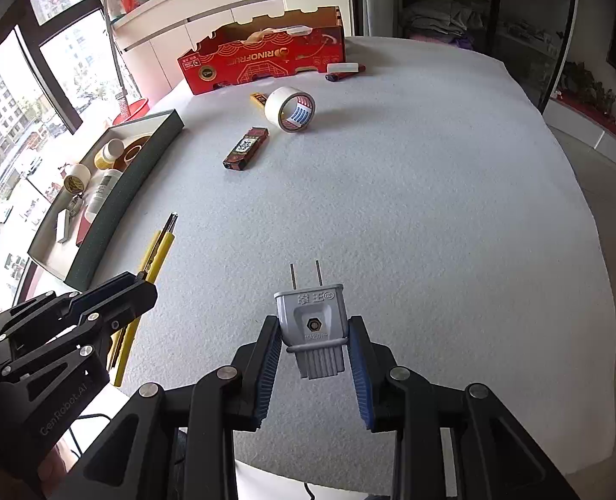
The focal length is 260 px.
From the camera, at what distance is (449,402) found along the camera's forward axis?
0.062m

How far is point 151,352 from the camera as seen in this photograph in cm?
18.4

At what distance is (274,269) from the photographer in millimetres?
207

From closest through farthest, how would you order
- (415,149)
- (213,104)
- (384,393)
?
(384,393) → (415,149) → (213,104)

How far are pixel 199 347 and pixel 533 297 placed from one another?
27.8 centimetres

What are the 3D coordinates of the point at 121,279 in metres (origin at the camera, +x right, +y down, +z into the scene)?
(-0.121, 0.018, 0.138)

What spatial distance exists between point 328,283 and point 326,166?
0.124 m

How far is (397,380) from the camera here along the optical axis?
70 mm

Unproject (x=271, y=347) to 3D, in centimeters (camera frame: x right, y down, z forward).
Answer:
(-1.4, 3.6, 9.3)

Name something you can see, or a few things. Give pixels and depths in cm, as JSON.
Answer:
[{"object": "white block", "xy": [344, 68], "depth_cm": 34.0}, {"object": "white two-pin plug", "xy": [312, 318], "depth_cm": 11.4}, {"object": "knife", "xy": [158, 250], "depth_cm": 15.1}]

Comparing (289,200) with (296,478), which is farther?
(289,200)

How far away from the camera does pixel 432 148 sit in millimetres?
251

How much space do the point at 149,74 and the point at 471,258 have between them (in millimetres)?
1868

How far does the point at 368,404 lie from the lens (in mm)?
67

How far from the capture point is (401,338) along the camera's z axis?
167mm

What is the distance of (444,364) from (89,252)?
14.28 inches

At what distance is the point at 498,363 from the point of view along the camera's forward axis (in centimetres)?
14.2

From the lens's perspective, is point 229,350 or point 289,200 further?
point 289,200
